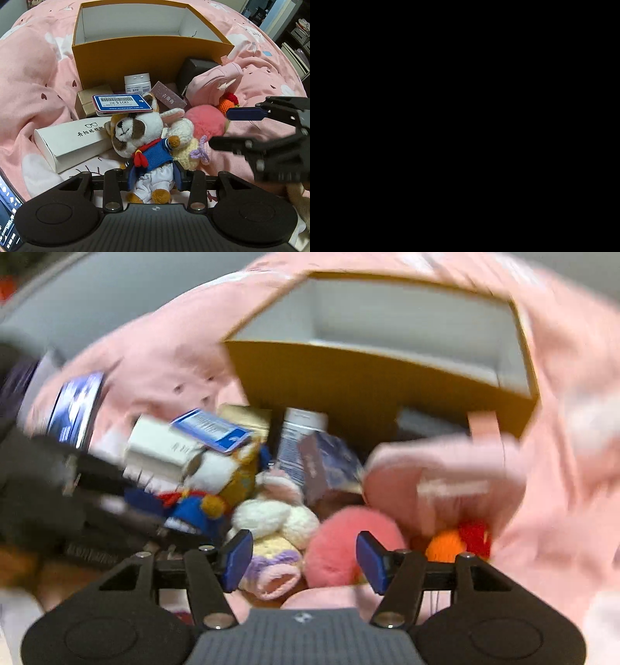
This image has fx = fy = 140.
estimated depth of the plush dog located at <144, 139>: 0.15 m
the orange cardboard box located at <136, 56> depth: 0.20 m
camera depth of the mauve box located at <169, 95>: 0.22 m
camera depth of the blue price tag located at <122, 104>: 0.15 m
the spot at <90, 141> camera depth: 0.16 m
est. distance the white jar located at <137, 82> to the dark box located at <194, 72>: 0.10 m
